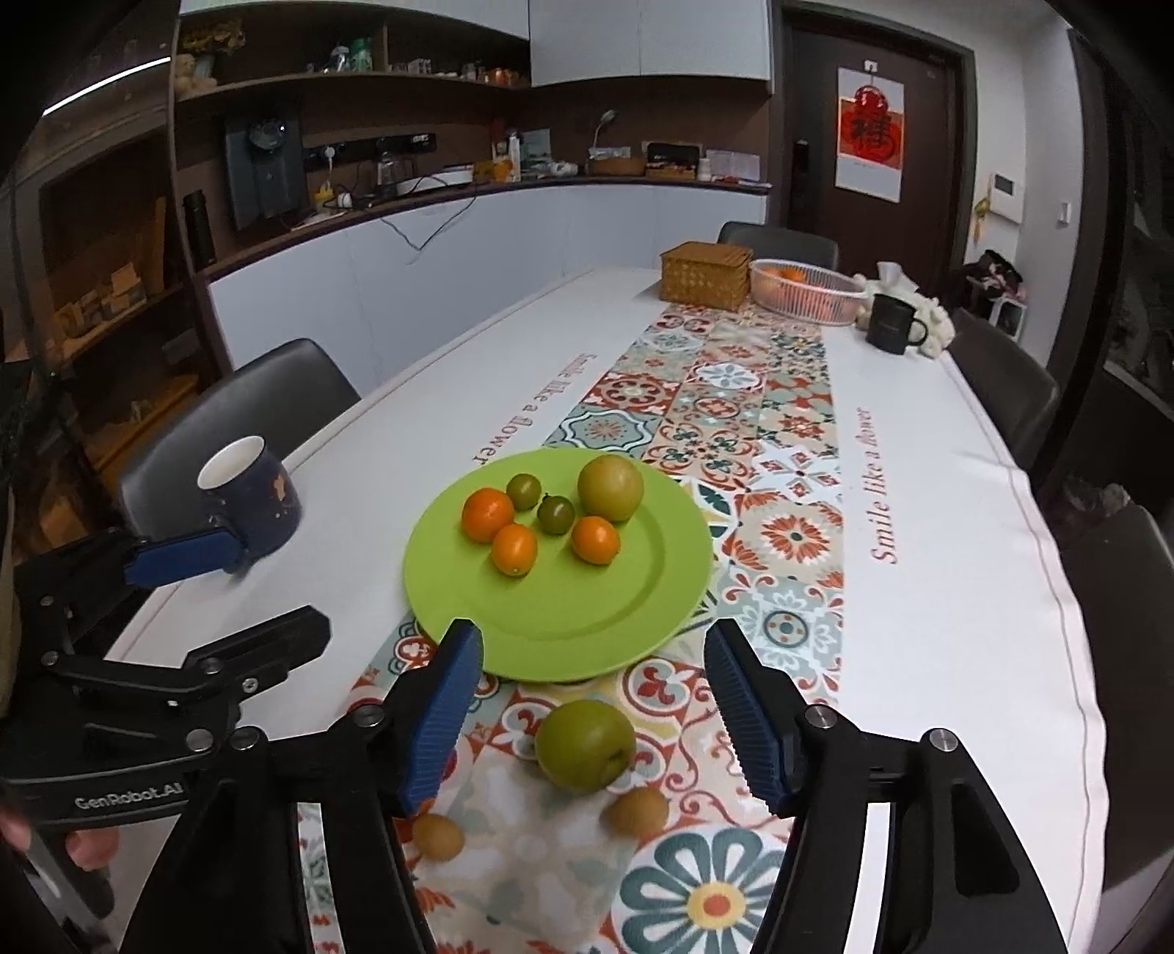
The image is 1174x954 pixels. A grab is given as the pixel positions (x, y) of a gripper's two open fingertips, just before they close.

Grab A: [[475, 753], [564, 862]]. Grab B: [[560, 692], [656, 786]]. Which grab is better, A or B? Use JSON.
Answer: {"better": "B", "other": "misses"}

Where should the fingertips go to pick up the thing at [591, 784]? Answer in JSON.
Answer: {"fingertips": [[517, 761], [655, 742]]}

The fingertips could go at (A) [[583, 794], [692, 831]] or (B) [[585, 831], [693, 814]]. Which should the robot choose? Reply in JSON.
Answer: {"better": "B", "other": "blocked"}

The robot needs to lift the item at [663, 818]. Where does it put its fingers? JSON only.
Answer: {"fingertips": [[594, 851], [677, 776]]}

